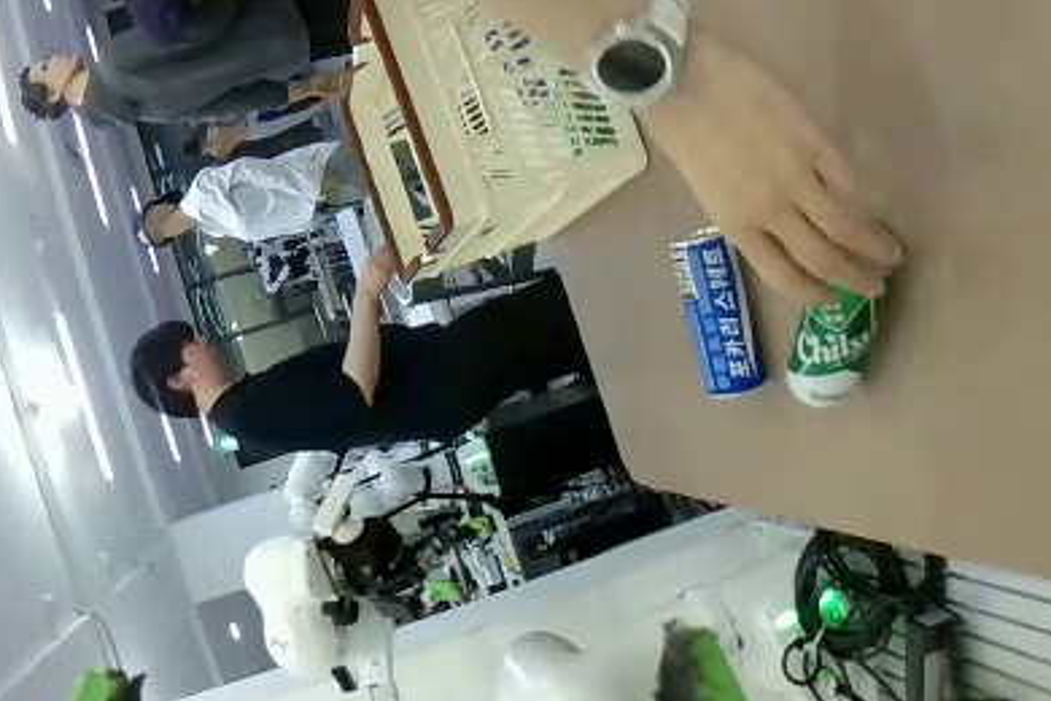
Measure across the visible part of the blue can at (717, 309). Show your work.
Actual size ≈ 13.2 cm
Edges: (697, 235), (740, 391)
Size in the image = √((740 − 697)² + (391 − 235)²) = 162 px
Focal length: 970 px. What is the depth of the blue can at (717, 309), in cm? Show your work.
Distance from the camera = focal length × actual size ÷ size in the image = 970 × 13.2 ÷ 162 = 79.0 cm
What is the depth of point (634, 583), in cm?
208.6
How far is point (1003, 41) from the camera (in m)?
0.39
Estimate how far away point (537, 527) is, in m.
4.14
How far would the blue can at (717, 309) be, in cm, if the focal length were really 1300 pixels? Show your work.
Distance from the camera = focal length × actual size ÷ size in the image = 1300 × 13.2 ÷ 162 = 105.9 cm
